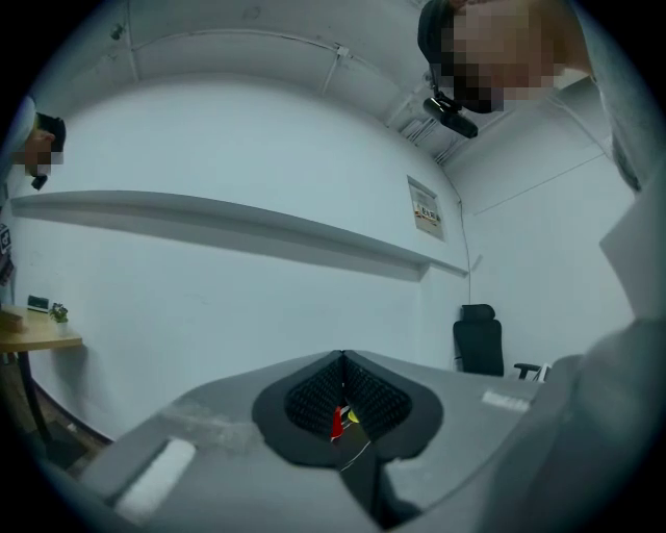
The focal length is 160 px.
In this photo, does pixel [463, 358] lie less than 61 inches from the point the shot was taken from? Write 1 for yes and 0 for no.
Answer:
1
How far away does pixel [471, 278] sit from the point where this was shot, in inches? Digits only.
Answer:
50.5
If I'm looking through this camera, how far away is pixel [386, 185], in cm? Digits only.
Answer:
99.9
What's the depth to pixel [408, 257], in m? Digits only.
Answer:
1.064
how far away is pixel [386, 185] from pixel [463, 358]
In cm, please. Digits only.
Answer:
144.4
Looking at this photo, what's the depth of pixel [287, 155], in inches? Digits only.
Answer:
28.3
